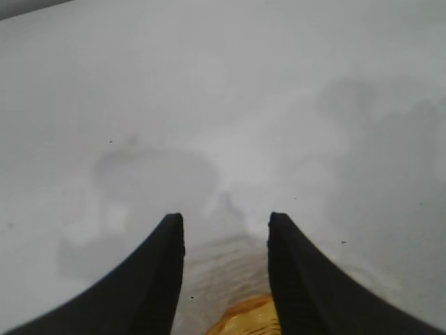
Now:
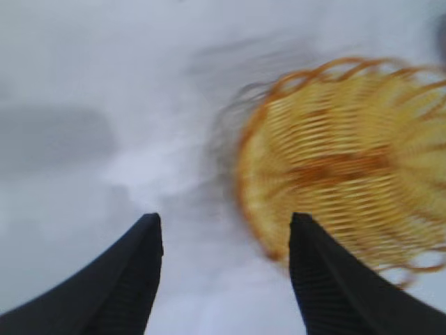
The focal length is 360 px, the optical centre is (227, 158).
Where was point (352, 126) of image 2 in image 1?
out of view
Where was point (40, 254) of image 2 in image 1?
out of view
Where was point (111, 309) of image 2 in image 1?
on the gripper
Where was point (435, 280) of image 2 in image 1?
out of view
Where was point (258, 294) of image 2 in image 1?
out of view
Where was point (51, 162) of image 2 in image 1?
out of view
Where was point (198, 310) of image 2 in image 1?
out of view
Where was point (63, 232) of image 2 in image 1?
out of view
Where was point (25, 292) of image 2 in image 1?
out of view
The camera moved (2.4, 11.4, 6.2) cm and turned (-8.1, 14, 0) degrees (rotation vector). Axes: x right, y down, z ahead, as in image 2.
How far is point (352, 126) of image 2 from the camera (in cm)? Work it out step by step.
Match in image 1: out of view, so can't triangulate
Depth by eye ≈ 20.3 cm
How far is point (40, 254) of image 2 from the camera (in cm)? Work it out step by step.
Match in image 1: out of view, so can't triangulate
Depth by eye ≈ 18.4 cm
